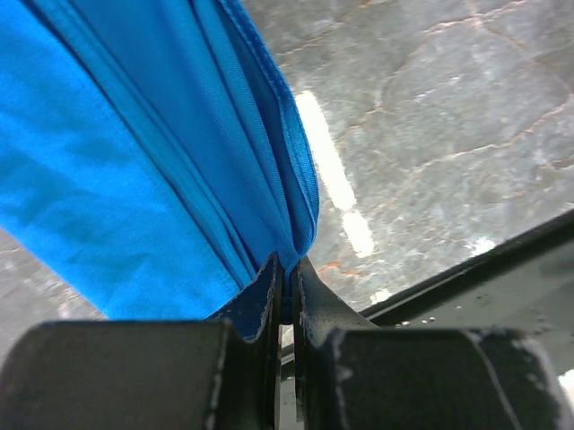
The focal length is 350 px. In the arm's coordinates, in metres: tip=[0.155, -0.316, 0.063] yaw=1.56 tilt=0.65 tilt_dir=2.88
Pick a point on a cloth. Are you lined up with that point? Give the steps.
Cloth: at (156, 163)
Going straight down, the gripper lands at: (276, 234)
Error right in the image ≈ -0.059 m
Error up in the image ≈ 0.037 m
Image right, in the arm's axes = (cos(yaw), sin(yaw)) = (cos(1.56), sin(1.56)) = (0.011, 1.000)
Image up, in the arm's axes = (-sin(yaw), cos(yaw)) = (-1.000, 0.011)
Move = error right * image right + error up * image up = -0.059 * (0.011, 1.000) + 0.037 * (-1.000, 0.011) = (-0.038, -0.059) m
New position = tip + move = (0.155, -0.316) + (-0.038, -0.059) = (0.117, -0.375) m
Length of the move = sqrt((-0.038)^2 + (-0.059)^2) = 0.070 m
Lined up (within 0.02 m)? 0.070 >= 0.02, so no
